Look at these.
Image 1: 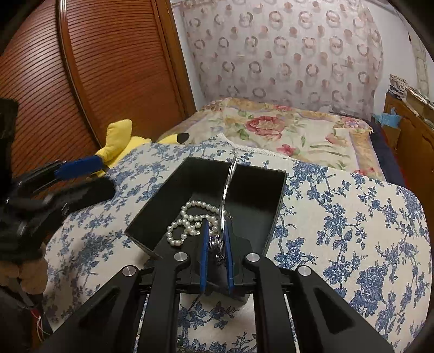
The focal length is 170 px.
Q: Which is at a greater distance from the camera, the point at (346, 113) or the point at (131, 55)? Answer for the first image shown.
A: point at (346, 113)
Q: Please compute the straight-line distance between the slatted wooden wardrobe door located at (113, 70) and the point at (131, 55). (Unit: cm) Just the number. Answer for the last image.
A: 16.7
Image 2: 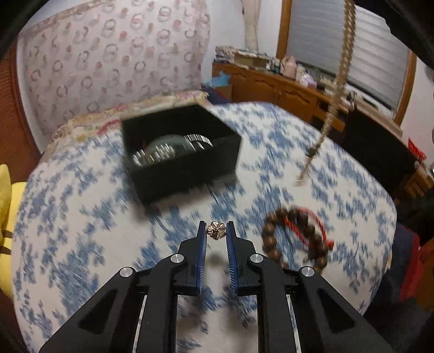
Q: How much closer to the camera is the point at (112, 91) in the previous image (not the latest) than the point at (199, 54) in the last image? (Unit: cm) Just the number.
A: 96.3
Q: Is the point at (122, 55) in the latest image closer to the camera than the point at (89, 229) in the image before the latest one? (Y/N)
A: N
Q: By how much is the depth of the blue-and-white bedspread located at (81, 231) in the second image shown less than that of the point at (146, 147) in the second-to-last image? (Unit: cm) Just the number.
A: 25.7
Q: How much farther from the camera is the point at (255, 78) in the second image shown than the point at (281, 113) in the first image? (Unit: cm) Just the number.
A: 36.5
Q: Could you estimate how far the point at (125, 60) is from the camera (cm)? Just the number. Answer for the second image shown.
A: 124.7
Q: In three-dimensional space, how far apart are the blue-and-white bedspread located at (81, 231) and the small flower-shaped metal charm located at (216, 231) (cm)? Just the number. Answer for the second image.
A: 15.8
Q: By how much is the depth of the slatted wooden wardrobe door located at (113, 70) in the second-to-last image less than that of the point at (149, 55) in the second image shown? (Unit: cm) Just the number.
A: 74.2
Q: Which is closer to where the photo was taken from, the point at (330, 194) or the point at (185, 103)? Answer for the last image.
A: point at (330, 194)
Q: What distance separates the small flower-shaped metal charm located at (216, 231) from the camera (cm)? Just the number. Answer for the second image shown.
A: 13.0
